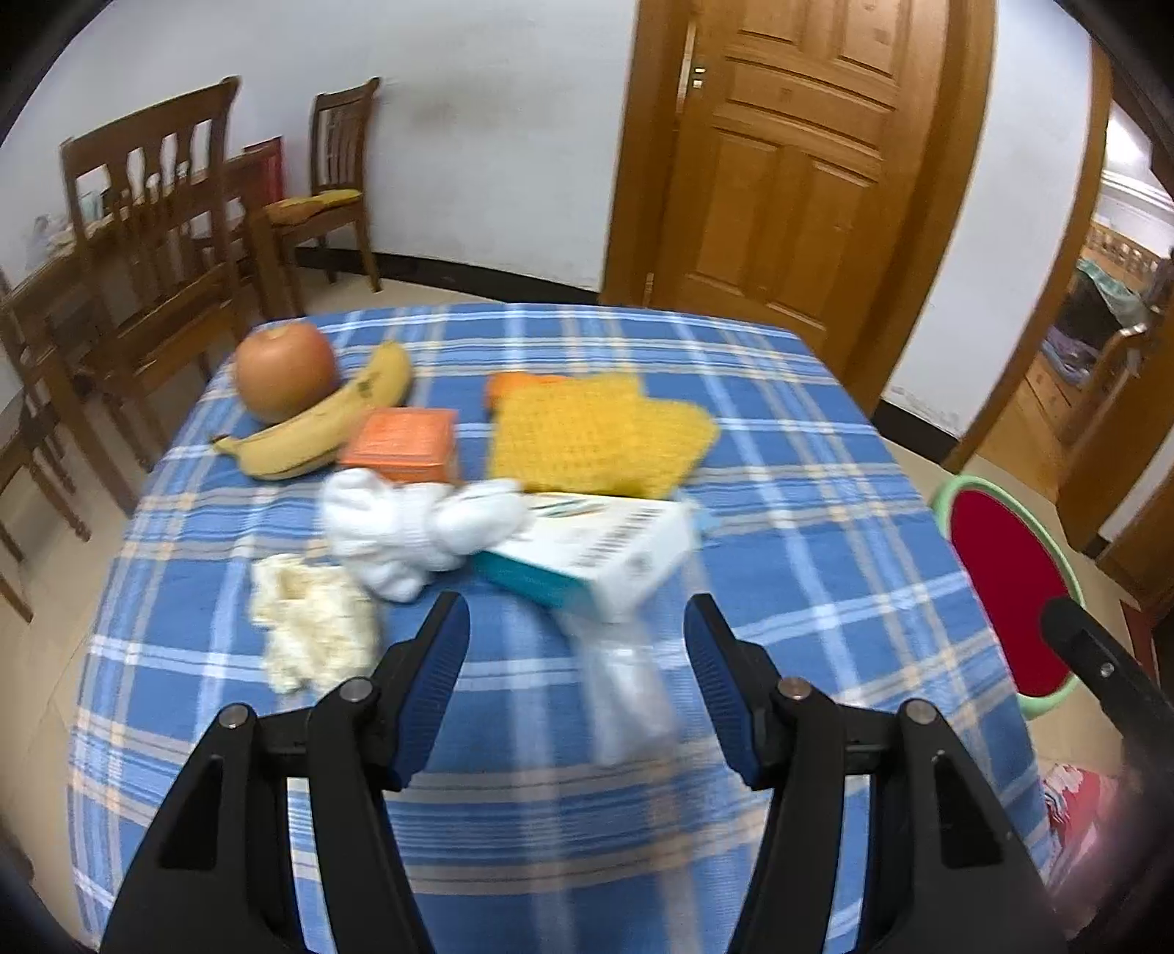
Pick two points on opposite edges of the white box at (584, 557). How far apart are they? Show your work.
True span ~ 7.4 cm
Edges: (486, 550), (679, 564)
Span in pixels = sqrt((679 - 486)**2 + (564 - 550)**2) = 194 px
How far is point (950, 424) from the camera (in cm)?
110.7
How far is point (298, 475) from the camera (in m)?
0.222
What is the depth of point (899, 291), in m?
0.970
